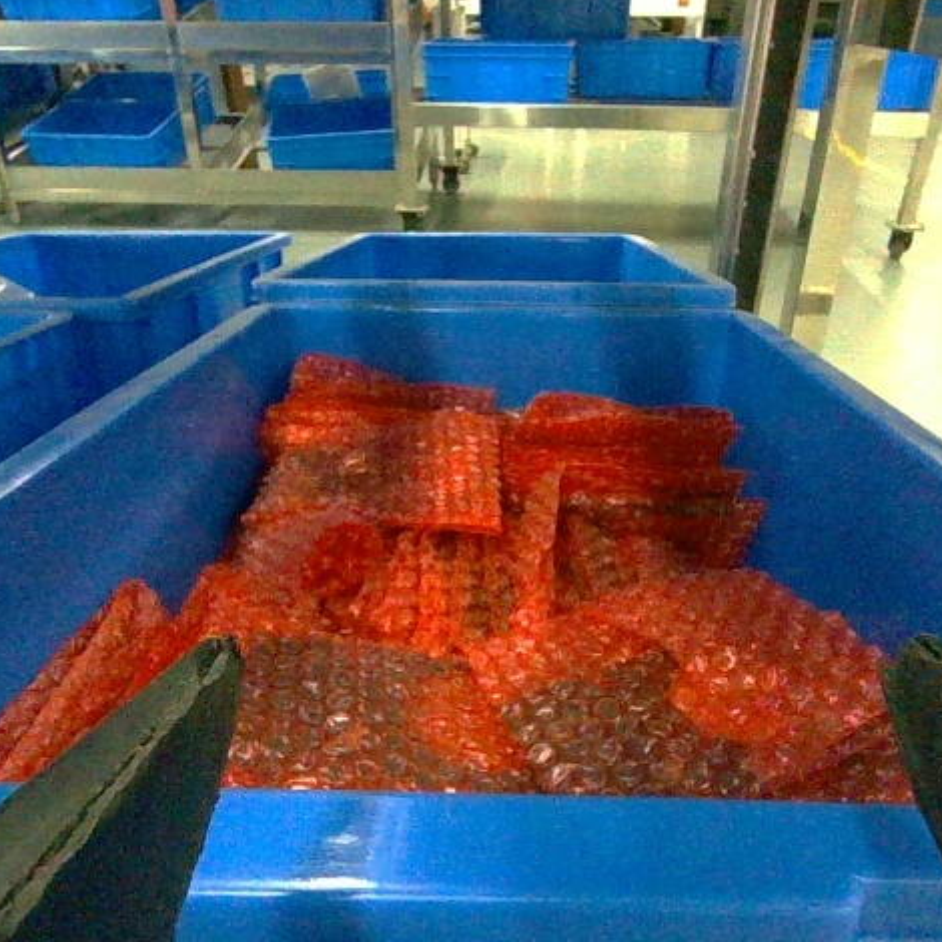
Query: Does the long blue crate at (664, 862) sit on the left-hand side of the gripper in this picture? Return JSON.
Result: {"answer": false}
